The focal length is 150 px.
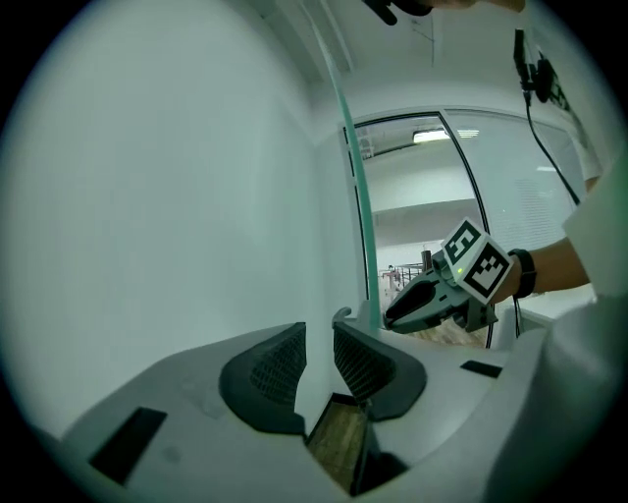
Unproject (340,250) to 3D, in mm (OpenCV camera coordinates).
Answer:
(175, -8, 1026)

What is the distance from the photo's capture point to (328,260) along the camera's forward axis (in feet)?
3.456

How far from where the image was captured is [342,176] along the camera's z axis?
1.067 metres

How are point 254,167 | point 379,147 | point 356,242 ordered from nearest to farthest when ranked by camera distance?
point 254,167, point 356,242, point 379,147

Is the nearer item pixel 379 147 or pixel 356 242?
pixel 356 242

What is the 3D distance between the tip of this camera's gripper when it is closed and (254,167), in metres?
0.633

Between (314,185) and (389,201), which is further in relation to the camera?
(389,201)

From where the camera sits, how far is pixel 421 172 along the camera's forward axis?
8.079 ft

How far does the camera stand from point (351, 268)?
98.8 centimetres

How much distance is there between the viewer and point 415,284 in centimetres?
22.8

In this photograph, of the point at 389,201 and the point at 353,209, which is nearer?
the point at 353,209

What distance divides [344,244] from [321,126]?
1186 millimetres

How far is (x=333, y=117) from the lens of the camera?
1.153 meters

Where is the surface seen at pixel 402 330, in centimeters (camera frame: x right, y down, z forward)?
(14.0, 12.8, 20.2)

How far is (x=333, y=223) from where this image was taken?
106.6cm

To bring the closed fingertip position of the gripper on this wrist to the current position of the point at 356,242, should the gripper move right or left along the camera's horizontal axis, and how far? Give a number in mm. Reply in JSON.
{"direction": "right", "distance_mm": 271}

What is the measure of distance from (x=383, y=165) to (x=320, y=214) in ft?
8.943

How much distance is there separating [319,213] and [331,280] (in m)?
0.489

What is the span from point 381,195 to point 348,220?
7.425 feet

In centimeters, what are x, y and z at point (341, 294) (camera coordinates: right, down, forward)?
(18.0, 29.9, 99.6)

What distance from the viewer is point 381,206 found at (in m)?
2.758

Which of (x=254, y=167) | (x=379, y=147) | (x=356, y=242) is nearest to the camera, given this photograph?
(x=254, y=167)

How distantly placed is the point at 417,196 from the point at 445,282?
3141 mm

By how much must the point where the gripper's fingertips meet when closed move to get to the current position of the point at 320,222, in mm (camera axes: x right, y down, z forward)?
(24, -261, 952)

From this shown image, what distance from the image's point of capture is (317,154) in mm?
1168

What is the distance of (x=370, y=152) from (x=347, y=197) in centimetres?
240.4
